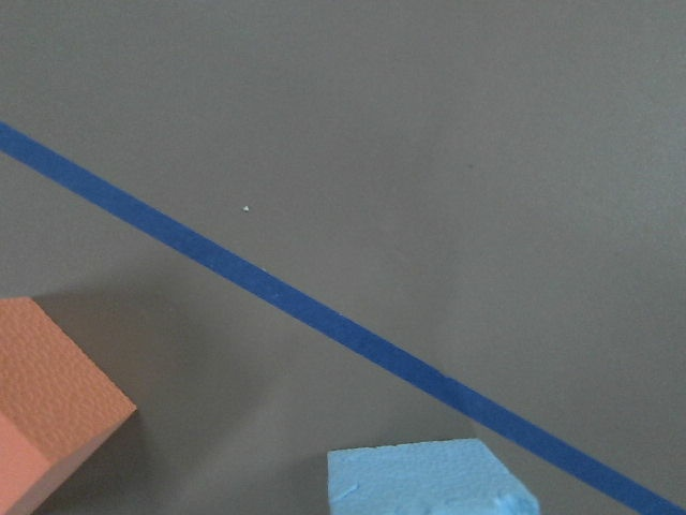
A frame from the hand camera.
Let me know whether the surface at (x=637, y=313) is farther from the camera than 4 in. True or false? true
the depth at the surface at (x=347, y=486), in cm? ~15.7 cm
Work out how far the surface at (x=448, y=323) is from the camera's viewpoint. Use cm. ~19.5 cm
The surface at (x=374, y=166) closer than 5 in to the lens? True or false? false
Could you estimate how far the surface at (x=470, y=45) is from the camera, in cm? ~19.8 cm
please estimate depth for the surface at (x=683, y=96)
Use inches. ~7.8 in
